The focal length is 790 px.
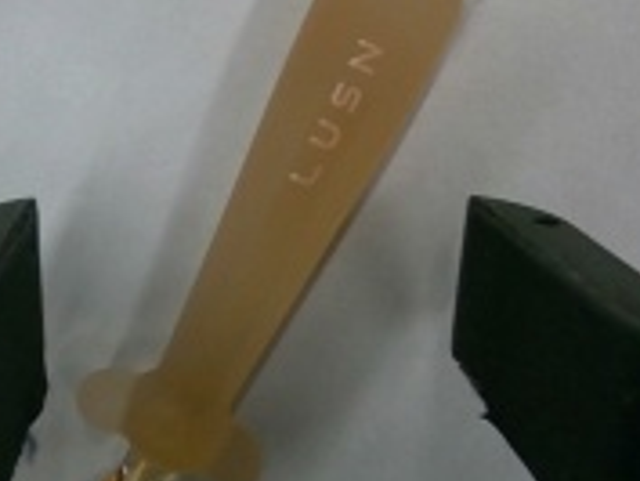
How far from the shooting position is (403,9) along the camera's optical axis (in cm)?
10.6

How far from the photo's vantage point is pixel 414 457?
12.1cm

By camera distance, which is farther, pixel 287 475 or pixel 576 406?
pixel 287 475

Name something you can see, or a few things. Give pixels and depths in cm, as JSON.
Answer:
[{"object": "small spoon", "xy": [309, 160], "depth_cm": 10.5}]

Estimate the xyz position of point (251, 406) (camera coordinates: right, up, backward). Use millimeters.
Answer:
(-11, -25, -117)

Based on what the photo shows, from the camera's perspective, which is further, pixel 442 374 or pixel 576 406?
pixel 442 374

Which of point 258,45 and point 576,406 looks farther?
point 258,45

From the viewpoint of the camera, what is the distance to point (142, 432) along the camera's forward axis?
0.106 metres

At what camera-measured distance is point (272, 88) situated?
113 millimetres

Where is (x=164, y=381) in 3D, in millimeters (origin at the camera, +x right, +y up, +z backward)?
(-22, -19, -107)

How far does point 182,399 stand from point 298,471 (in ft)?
0.076

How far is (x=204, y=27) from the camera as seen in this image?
0.111 metres

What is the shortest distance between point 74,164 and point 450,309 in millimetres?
59

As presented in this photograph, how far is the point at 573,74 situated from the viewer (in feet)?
0.390

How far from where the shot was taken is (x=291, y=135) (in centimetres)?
10.4

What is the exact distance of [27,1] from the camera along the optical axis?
0.107 m

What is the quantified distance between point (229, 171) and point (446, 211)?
0.105 ft
